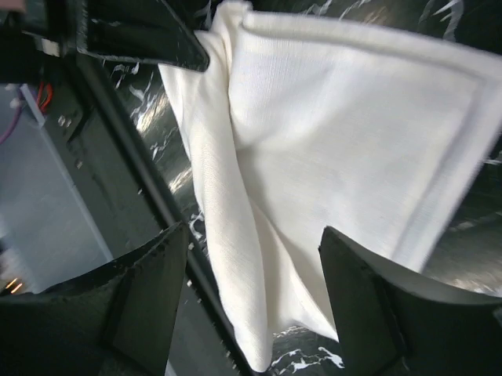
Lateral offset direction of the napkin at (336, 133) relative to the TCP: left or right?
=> right
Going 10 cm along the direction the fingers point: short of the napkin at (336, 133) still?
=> no
